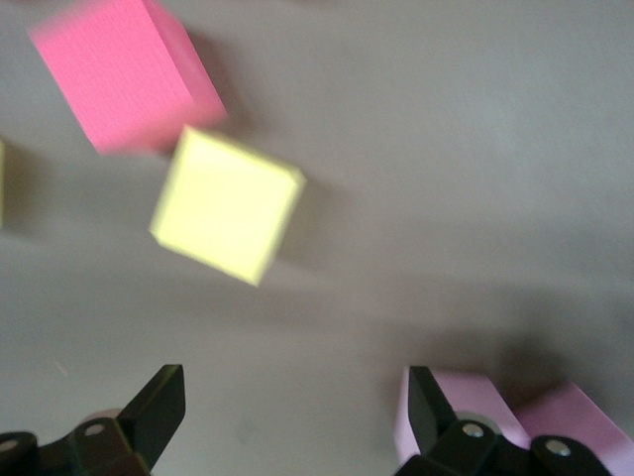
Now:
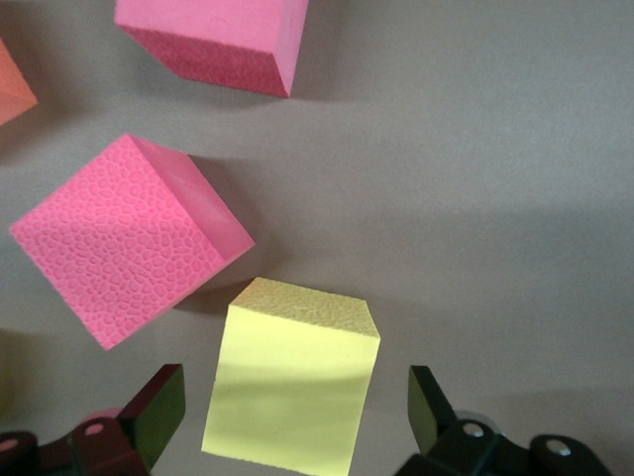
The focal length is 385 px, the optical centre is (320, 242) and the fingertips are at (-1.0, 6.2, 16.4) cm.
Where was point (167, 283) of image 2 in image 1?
[145, 101]
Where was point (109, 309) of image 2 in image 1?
[100, 115]
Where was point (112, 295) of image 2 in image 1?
[103, 104]
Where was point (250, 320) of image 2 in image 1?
[202, 145]
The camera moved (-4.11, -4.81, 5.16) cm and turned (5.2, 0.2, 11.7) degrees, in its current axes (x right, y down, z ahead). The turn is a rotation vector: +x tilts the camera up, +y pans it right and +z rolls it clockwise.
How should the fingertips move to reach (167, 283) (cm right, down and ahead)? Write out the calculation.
In image 1: (145, 101)
Lens distortion: small
Corrected for the turn = (145, 101) rotated by (-5.2, -0.2, -11.7) degrees = (127, 176)
Disparity in y = 176 − 283 = -107 px
Pixels from centre = 176 − 242 = -66 px
Depth = (focal length × move down − pixels from centre × move ahead) / disparity = (385 × (-4.81) − (-66) × 5.16) / (-107) = (-1851.85 − (-340.56)) / (-107) = -1511.29 / (-107) = 14.1 cm
Right of the camera = (x − centre x) × depth / focal length = (167 − 320) × 14.1 / 385 = -5.6 cm
Down from the camera = (y − centre y) × depth / focal length = (283 − 242) × 14.1 / 385 = 1.5 cm
From the fingertips = (right, down, depth) − fingertips = (-5.6, 1.5, 14.1) − (-1.0, 6.2, 16.4) = (-4.6, -4.7, -2.3) cm
Is that point where the fingertips would close? no
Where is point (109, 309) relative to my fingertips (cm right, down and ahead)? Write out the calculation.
In image 1: (100, 115)
Lens distortion: small
Corrected for the turn = (100, 115) rotated by (-5.2, -0.2, -11.7) degrees = (85, 198)
Disparity in y = 198 − 309 = -111 px
Pixels from centre = 198 − 242 = -44 px
Depth = (focal length × move down − pixels from centre × move ahead) / disparity = (385 × (-4.81) − (-44) × 5.16) / (-111) = (-1851.85 − (-227.04)) / (-111) = -1624.81 / (-111) = 14.6 cm
Right of the camera = (x − centre x) × depth / focal length = (109 − 320) × 14.6 / 385 = -8.0 cm
Down from the camera = (y − centre y) × depth / focal length = (309 − 242) × 14.6 / 385 = 2.5 cm
From the fingertips = (right, down, depth) − fingertips = (-8.0, 2.5, 14.6) − (-1.0, 6.2, 16.4) = (-7.0, -3.7, -1.8) cm
Is that point where the fingertips would close? no
